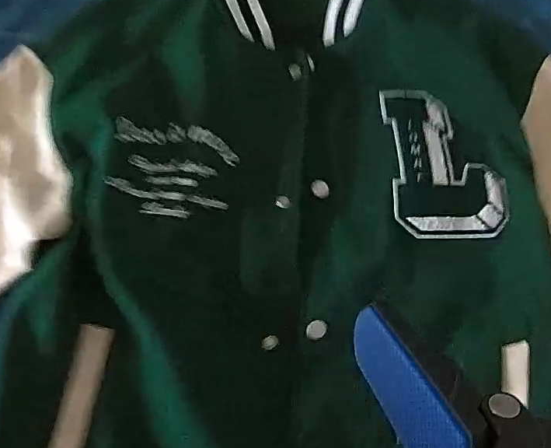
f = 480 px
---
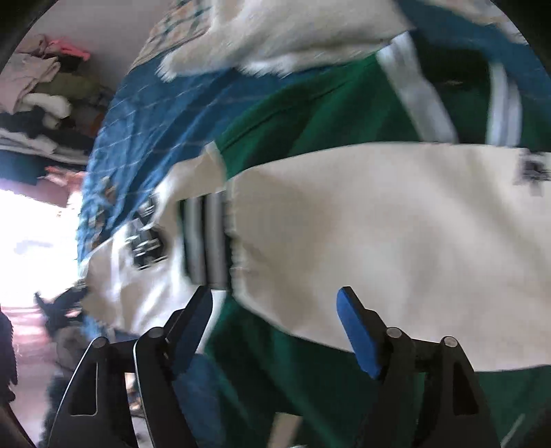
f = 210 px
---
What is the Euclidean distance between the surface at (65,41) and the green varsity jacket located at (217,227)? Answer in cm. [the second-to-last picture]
about 24.5 cm
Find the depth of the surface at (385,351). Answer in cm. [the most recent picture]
about 6.2 cm
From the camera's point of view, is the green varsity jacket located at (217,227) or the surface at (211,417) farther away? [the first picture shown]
the green varsity jacket located at (217,227)
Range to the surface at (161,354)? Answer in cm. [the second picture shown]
about 6.1 cm
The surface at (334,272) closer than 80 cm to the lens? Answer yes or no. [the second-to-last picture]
yes
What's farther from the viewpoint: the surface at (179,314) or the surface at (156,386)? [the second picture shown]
the surface at (179,314)
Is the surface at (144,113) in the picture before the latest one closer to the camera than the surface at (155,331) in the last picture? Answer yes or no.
no
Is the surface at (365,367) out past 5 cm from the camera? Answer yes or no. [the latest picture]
yes
